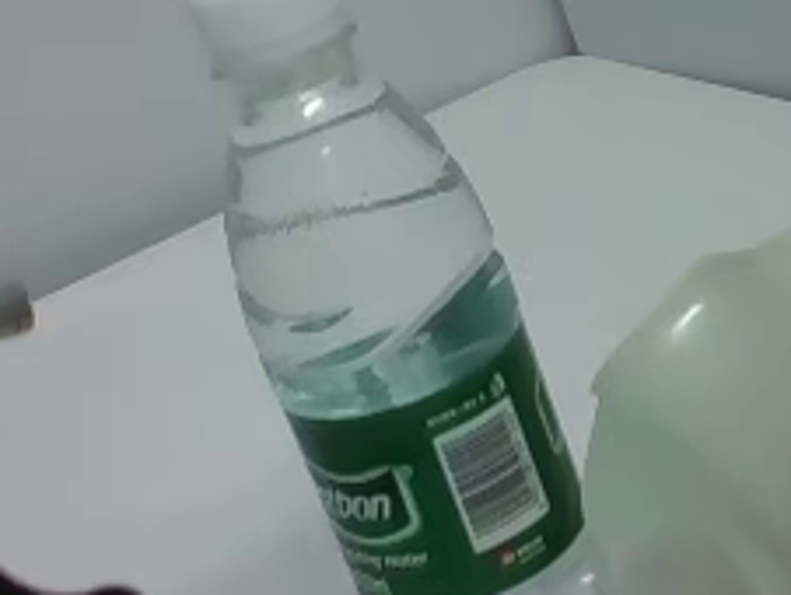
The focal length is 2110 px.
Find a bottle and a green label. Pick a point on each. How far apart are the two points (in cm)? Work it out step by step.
Bottle: pixel (372, 281), depth ≈ 45.9 cm
Green label: pixel (453, 491), depth ≈ 47.4 cm
Gap in the image plane ≈ 5.0 cm
Depth gap = 47.4 - 45.9 = 1.5 cm
Straight-line distance = sqrt(gap in the image plane^2 + depth gap^2) = sqrt(5.0^2 + 1.5^2) = 5.2 cm
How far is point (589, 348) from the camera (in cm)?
66.0
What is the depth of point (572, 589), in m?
0.500
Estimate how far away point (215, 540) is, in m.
0.614
